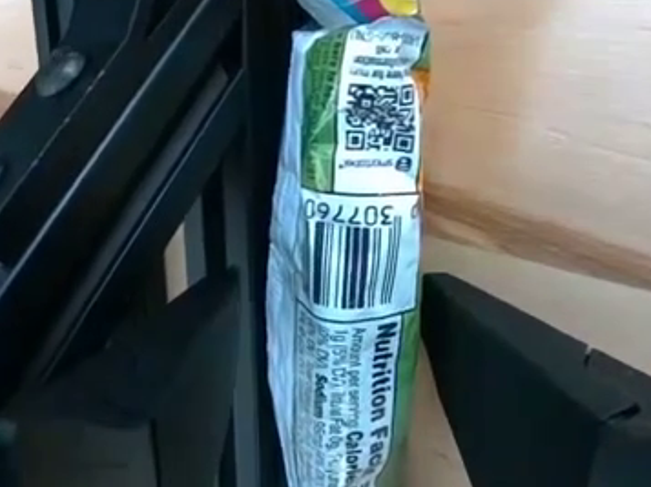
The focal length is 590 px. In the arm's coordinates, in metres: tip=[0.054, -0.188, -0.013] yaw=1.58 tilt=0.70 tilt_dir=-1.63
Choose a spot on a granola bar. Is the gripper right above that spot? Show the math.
Granola bar: pixel (347, 230)
Where the gripper would land: (346, 299)
Offset right in the picture: about 0.008 m
Offset up in the picture: about 0.020 m
Picture right, in the arm's axes = (cos(yaw), sin(yaw)) = (cos(1.58), sin(1.58)) = (-0.009, 1.000)
Picture up, in the arm's axes = (-sin(yaw), cos(yaw)) = (-1.000, -0.009)
Move = offset right * picture right + offset up * picture up = 0.008 * (-0.009, 1.000) + 0.020 * (-1.000, -0.009) = (-0.020, 0.008) m
Target = tip + move = (0.054, -0.188) + (-0.020, 0.008) = (0.034, -0.180) m
Distance to move = sqrt((-0.020)^2 + 0.008^2) = 0.022 m
Lined up (within 0.02 m)? 0.022 >= 0.02, so no
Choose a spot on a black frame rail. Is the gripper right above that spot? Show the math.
Black frame rail: pixel (144, 137)
Where the gripper would land: (346, 299)
Offset right in the picture: about -0.026 m
Offset up in the picture: about 0.031 m
Picture right, in the arm's axes = (cos(yaw), sin(yaw)) = (cos(1.58), sin(1.58)) = (-0.009, 1.000)
Picture up, in the arm's axes = (-sin(yaw), cos(yaw)) = (-1.000, -0.009)
Move = offset right * picture right + offset up * picture up = -0.026 * (-0.009, 1.000) + 0.031 * (-1.000, -0.009) = (-0.031, -0.026) m
Target = tip + move = (0.054, -0.188) + (-0.031, -0.026) = (0.023, -0.214) m
Distance to move = sqrt((-0.031)^2 + (-0.026)^2) = 0.040 m
Lined up (within 0.02 m)? 0.040 >= 0.02, so no
